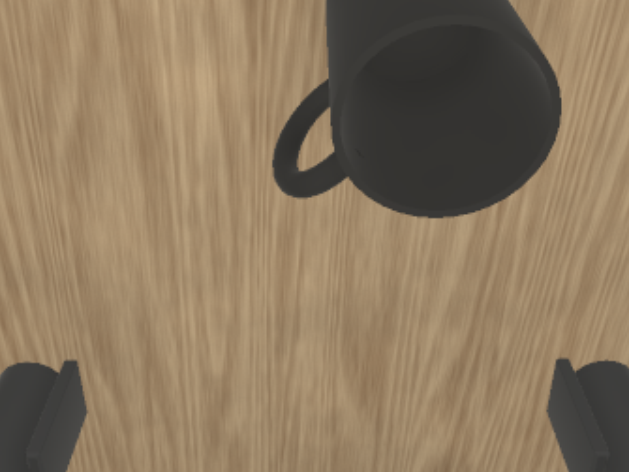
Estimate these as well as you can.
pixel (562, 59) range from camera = 331 mm.
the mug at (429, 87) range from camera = 324 mm.
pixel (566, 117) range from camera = 349 mm.
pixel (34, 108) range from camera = 345 mm.
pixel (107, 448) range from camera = 487 mm.
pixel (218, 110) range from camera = 346 mm.
